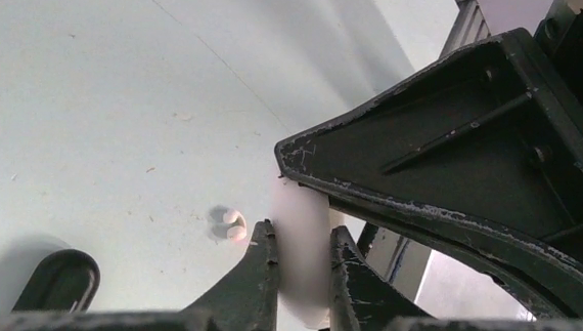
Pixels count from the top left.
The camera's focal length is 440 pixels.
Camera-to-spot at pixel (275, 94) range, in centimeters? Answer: 43.9 centimeters
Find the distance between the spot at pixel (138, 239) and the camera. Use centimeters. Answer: 33.7 centimeters
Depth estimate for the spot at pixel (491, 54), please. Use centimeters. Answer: 13.6 centimeters
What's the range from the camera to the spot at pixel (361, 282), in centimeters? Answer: 9.2 centimeters
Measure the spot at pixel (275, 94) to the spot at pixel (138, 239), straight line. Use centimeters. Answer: 19.0 centimeters
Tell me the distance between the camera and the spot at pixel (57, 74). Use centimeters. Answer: 30.8 centimeters
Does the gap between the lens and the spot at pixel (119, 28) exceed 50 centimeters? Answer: Nope
